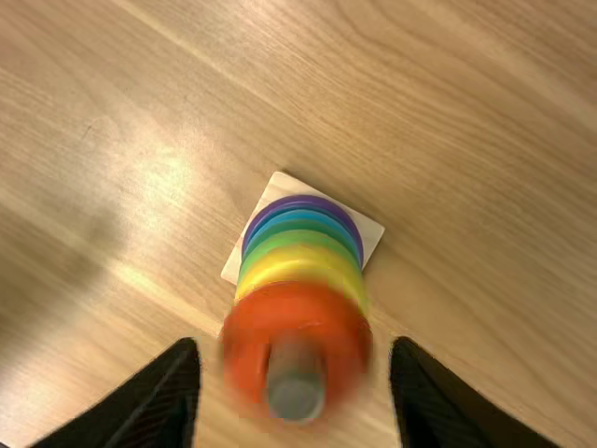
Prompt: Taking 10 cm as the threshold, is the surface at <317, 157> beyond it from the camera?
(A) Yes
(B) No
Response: A

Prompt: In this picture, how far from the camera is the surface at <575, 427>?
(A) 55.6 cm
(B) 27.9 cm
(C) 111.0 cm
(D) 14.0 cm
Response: B

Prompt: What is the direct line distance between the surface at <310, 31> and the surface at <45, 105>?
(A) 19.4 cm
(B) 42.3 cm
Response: A

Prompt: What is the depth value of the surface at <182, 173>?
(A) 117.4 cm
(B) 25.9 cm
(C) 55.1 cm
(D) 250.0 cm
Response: B

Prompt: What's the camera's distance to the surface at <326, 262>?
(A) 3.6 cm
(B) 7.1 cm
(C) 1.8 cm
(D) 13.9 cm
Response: D

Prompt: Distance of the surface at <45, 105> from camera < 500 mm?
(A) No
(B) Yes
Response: B

